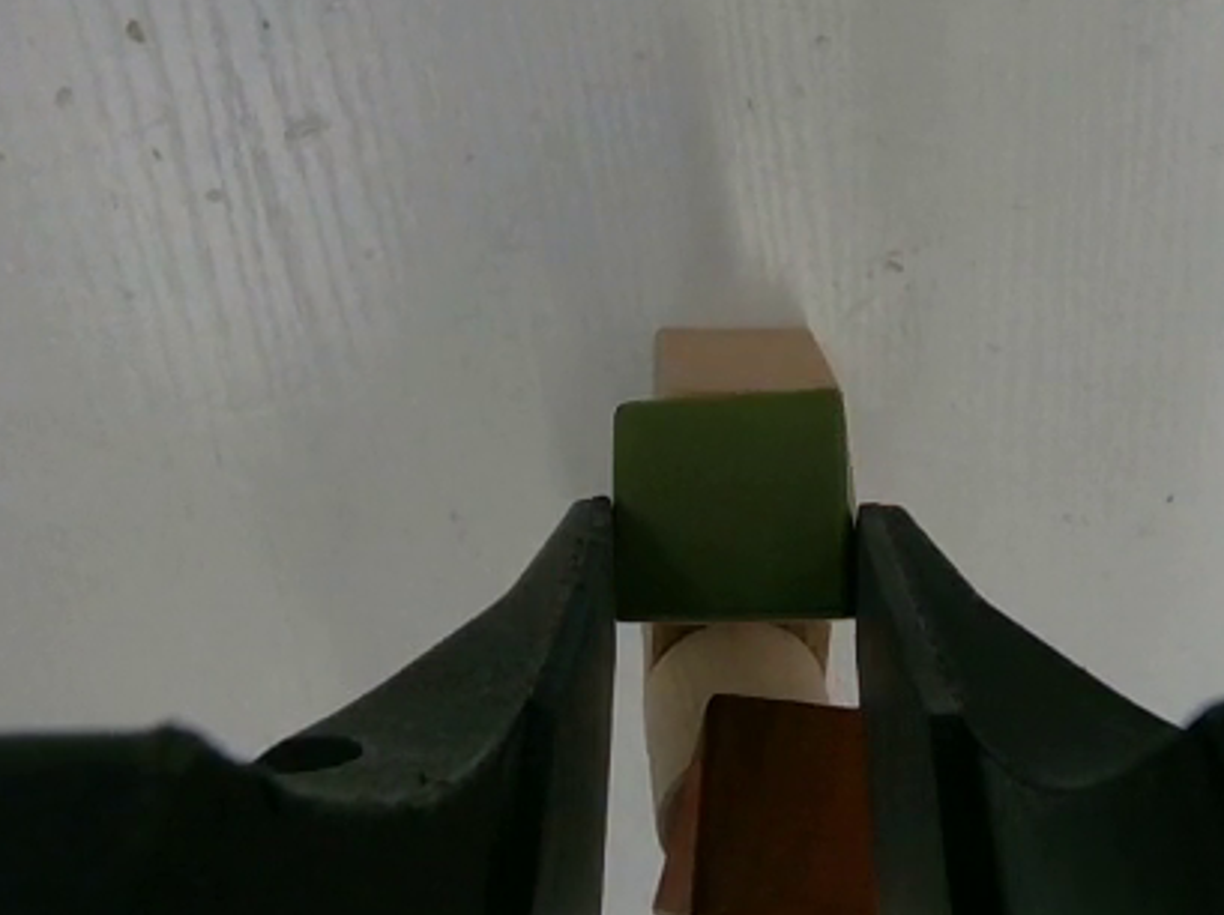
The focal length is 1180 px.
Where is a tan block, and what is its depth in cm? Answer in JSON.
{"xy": [743, 354], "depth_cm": 20.3}
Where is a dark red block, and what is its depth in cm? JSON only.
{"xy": [788, 814], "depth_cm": 13.4}
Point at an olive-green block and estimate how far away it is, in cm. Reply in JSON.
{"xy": [728, 488], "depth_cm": 14.1}
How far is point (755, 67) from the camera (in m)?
0.200
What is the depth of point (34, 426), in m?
0.205
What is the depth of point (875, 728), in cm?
9.9
